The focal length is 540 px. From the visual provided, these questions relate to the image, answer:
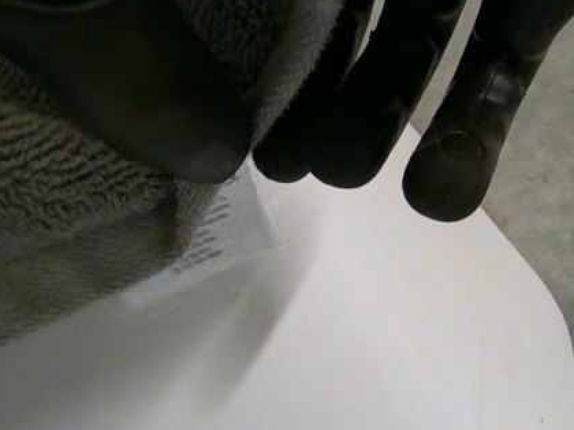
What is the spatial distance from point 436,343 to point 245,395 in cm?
14.9

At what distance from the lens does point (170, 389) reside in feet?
0.501

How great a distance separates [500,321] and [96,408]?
12.43 inches

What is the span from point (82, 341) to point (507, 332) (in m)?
0.319

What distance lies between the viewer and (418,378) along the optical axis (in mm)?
254

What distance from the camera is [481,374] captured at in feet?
1.009

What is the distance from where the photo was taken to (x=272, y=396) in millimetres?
180

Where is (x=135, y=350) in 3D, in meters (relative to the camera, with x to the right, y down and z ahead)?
(-0.043, 0.039, 0.153)

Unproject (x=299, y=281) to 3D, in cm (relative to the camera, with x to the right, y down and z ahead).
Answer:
(0.5, 2.8, 22.8)

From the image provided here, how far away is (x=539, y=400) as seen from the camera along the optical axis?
35.0 cm

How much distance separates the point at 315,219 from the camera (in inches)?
10.56

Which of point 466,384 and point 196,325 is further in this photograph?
point 466,384

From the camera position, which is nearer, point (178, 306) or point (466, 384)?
point (178, 306)

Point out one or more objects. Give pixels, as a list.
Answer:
- white label (231, 228)

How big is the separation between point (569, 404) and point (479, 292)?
10.8 cm

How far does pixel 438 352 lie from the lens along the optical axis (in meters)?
0.283

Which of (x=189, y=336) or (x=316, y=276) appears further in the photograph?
(x=316, y=276)

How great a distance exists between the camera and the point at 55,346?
5.36 inches
